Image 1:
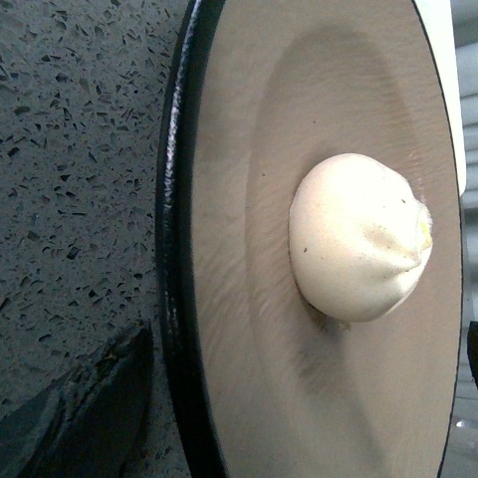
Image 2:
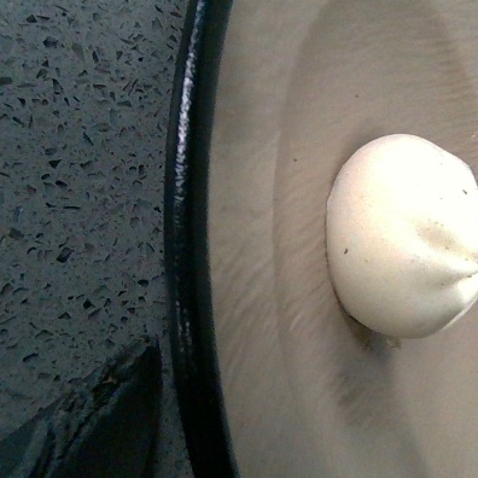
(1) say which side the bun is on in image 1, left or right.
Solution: right
